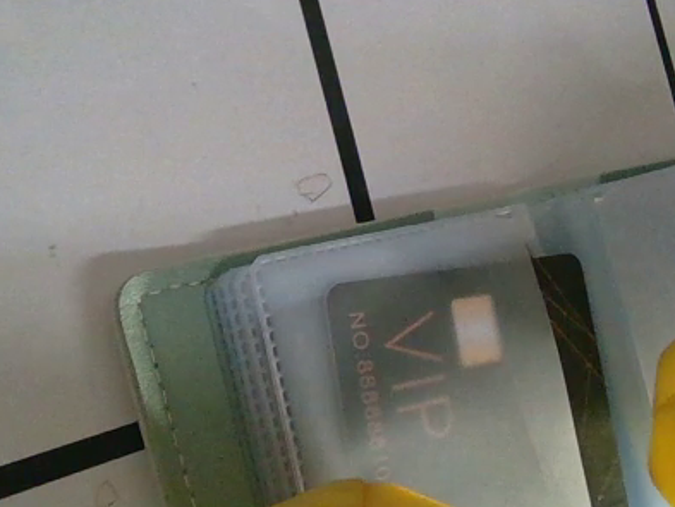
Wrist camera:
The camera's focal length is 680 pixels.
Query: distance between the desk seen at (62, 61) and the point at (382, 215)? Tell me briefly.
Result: Around 56 mm, point to point.
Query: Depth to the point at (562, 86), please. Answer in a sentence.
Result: I'd say 148 mm.
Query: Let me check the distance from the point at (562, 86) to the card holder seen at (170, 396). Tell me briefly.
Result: 107 mm or so.
